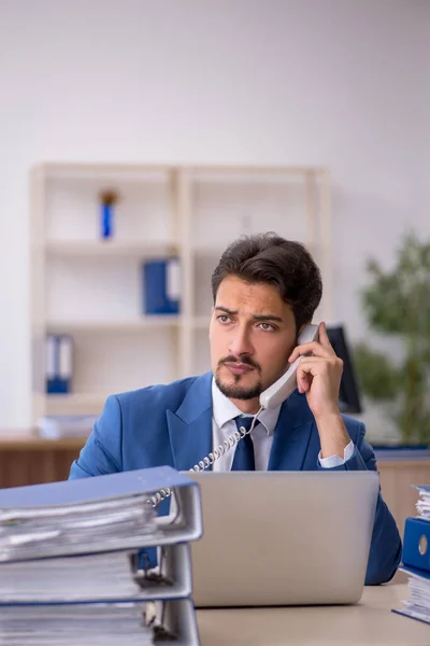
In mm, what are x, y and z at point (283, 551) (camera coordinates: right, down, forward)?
(98, 328, 1457)

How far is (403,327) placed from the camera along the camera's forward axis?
596 cm

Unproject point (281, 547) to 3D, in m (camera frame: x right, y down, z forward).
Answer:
(0.09, 0.32, 1.46)

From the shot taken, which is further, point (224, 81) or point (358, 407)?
point (224, 81)

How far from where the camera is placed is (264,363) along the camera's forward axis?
2.11 m

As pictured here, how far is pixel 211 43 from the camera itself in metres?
6.27

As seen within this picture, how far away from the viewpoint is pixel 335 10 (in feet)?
20.9

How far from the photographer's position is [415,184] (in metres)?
6.50

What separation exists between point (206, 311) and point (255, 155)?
103 cm

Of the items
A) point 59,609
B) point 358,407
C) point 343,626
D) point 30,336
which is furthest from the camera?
point 30,336

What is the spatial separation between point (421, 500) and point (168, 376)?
474 centimetres

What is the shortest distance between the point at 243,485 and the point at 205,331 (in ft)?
15.5

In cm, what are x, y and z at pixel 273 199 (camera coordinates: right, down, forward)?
(37, -77, 633)

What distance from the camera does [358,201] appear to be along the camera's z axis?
6.42 metres

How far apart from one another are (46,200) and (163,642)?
200 inches

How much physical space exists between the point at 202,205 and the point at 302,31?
1261mm

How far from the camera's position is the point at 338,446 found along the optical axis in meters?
1.91

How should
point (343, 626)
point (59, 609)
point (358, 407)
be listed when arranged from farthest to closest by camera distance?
point (358, 407) → point (343, 626) → point (59, 609)

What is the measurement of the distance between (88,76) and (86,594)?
5.31 metres

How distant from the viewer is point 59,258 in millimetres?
6059

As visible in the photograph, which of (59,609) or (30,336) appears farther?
(30,336)

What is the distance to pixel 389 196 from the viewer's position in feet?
21.2
